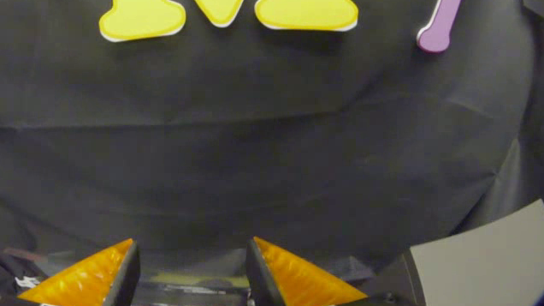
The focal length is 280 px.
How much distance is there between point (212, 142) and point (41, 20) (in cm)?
38.0

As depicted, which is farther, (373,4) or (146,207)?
(146,207)

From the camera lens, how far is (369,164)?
0.638 m

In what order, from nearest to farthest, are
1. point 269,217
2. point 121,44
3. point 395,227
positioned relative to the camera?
point 121,44, point 269,217, point 395,227

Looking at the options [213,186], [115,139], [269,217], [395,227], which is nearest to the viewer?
[115,139]

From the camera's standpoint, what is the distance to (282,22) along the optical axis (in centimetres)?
34.0

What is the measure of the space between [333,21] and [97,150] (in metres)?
0.485

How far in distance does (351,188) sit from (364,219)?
8.18 inches

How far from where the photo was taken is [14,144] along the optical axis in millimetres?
380

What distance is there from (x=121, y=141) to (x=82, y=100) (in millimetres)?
113

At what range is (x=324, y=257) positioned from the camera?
956 millimetres

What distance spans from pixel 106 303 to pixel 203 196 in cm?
53.2

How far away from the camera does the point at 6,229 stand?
0.565m

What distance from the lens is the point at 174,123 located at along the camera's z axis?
0.441m

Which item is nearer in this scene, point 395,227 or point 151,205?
point 151,205

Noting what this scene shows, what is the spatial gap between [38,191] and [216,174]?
17.96 inches

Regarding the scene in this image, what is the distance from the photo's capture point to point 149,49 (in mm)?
336

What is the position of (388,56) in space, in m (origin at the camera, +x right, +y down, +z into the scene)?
(0.224, -0.188, 0.439)

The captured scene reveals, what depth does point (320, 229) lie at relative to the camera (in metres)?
0.808

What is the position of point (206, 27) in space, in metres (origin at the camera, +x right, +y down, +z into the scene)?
(-0.081, -0.196, 0.334)

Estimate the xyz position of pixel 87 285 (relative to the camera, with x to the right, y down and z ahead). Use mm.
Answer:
(-72, 67, 84)

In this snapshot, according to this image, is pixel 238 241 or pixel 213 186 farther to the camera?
pixel 238 241

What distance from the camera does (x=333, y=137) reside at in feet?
1.800
